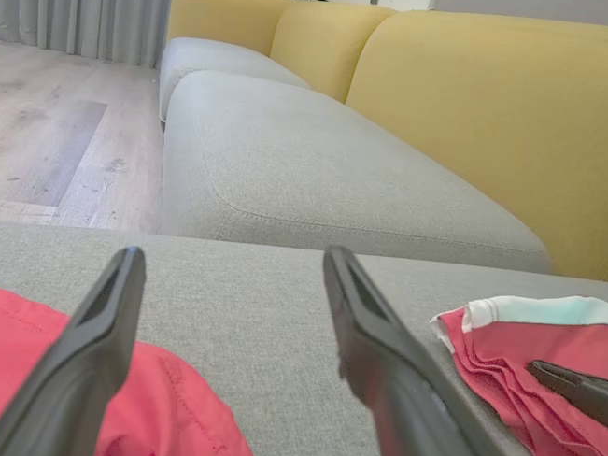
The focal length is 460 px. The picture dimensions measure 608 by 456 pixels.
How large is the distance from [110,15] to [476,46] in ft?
9.379

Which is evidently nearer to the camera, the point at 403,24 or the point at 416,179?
the point at 416,179

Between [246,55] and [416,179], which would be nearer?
[416,179]

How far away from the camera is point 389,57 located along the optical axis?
1.425 m

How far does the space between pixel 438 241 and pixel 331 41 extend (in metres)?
1.360

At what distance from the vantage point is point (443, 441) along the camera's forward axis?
66 mm

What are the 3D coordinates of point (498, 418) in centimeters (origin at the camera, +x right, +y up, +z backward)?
(10.6, -10.5, -26.9)

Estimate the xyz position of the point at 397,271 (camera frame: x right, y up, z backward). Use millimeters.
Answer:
(82, -39, -427)

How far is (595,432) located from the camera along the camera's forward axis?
0.800ft

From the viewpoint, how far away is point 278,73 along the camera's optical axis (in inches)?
71.42

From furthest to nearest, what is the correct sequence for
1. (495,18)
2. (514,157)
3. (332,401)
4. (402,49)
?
(402,49) → (495,18) → (514,157) → (332,401)

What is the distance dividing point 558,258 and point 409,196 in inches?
11.09

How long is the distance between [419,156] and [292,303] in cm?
76.9

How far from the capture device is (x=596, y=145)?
77.3 cm

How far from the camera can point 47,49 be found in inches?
118.43

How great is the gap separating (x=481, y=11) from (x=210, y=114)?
3.611 feet

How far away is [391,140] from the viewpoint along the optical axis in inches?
43.03

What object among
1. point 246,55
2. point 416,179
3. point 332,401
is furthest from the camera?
point 246,55

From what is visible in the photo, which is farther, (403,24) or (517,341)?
(403,24)

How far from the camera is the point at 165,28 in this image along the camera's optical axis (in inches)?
126.03

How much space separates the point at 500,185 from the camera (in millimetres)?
935

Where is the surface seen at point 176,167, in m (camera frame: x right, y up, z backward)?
(-0.235, 0.112, -0.828)

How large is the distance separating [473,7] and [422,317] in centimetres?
156.1
